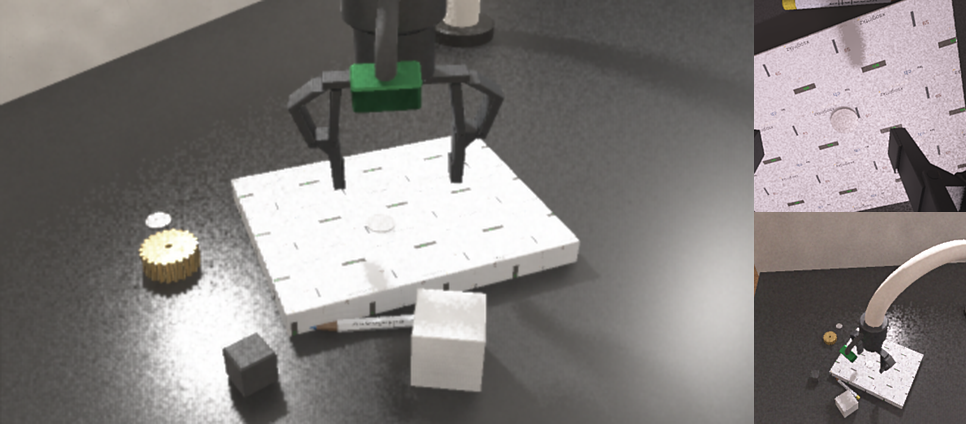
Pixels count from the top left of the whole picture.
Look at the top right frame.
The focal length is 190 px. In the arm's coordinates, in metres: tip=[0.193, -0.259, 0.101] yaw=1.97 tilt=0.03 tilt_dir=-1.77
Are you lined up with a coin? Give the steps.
Coin: at (844, 120)
Where the gripper would land: (830, 108)
Gap right in the picture ≈ 0.013 m
Gap up in the picture ≈ -0.011 m
Picture right, in the arm's axes = (cos(yaw), sin(yaw)) = (cos(1.97), sin(1.97)) = (-0.389, 0.921)
Picture up, in the arm's axes = (-sin(yaw), cos(yaw)) = (-0.921, -0.389)
Move = gap right · picture right + gap up · picture up = 0.013 · (-0.389, 0.921) + (-0.011) · (-0.921, -0.389) = (0.005, 0.016) m
Target = tip + move = (0.193, -0.259) + (0.005, 0.016) = (0.198, -0.243) m
Distance to move = √(0.005² + 0.016²) = 0.017 m
Lined up (within 0.02 m)? 0.017 < 0.02, so yes
